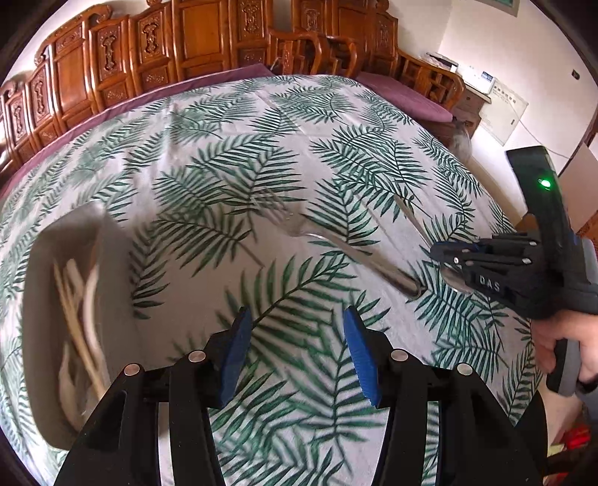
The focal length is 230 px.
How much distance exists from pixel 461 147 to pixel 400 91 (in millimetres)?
765

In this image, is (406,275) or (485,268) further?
(406,275)

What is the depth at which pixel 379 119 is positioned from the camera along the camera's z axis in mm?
370

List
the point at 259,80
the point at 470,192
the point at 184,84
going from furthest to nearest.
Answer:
the point at 184,84 > the point at 259,80 > the point at 470,192

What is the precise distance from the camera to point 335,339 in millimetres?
164

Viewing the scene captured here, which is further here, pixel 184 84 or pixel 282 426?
pixel 184 84

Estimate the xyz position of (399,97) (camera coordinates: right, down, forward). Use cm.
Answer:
(42.0, -65.7, 72.8)

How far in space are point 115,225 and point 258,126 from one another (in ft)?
0.804

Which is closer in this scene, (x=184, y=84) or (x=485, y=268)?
(x=485, y=268)

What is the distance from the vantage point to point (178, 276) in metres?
0.176

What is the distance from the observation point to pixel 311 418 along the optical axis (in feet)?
0.432

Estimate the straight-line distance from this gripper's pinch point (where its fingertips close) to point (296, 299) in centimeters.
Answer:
4.7

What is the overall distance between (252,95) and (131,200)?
0.318 m

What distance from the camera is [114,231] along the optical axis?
0.154 m

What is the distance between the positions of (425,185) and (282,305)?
0.838ft

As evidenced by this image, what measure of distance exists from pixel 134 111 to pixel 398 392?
616mm

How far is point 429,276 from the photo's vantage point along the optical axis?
0.201 meters

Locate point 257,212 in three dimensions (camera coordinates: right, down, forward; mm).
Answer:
(-40, -41, 218)

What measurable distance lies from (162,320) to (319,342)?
125mm

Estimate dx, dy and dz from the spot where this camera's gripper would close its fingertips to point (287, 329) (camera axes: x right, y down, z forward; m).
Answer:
(-0.008, 0.021, 0.034)

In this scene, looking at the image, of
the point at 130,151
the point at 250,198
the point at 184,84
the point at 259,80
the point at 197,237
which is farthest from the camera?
the point at 184,84

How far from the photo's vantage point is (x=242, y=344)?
99 millimetres

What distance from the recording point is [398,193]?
257mm

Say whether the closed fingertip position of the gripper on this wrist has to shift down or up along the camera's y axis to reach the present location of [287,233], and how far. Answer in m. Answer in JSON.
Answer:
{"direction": "up", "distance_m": 0.054}

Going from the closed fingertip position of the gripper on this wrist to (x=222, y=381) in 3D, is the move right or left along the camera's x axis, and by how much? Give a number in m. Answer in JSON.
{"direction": "left", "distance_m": 0.027}

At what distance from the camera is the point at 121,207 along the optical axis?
0.677 feet

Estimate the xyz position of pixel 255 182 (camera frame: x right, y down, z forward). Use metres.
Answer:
(-0.047, -0.079, 0.240)
